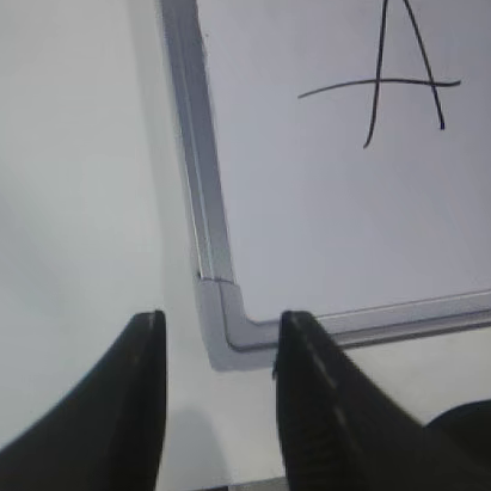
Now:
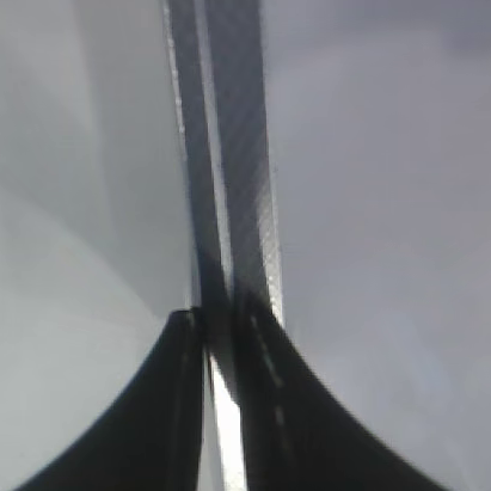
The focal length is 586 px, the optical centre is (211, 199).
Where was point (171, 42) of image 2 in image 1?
out of view
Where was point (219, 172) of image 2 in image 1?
out of view
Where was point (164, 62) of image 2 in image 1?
out of view
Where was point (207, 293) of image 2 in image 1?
out of view
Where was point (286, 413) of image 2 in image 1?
on the gripper
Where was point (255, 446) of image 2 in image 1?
on the gripper
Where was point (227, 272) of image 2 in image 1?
out of view
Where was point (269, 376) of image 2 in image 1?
on the gripper
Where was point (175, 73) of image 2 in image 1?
out of view
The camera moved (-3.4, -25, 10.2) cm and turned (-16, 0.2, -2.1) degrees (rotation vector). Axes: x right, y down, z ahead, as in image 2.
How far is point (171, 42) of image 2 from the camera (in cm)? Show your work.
In image 1: out of view, so can't triangulate
Estimated depth ≈ 10.7 cm
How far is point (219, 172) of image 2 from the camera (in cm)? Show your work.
In image 1: out of view, so can't triangulate
Estimated depth ≈ 11.5 cm
